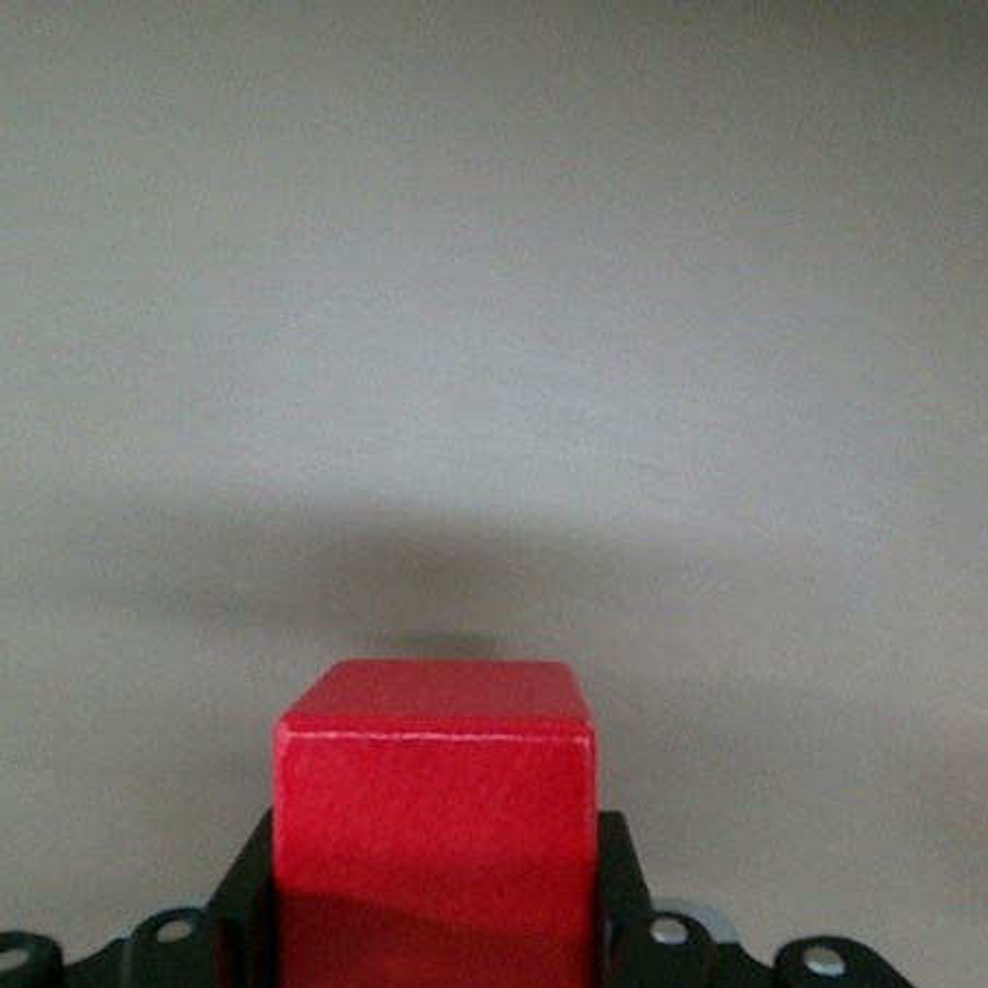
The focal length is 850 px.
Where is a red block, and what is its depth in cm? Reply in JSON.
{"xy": [433, 777], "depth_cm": 13.1}
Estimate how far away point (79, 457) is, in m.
0.232
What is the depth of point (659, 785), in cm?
24.5
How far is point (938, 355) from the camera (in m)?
0.241
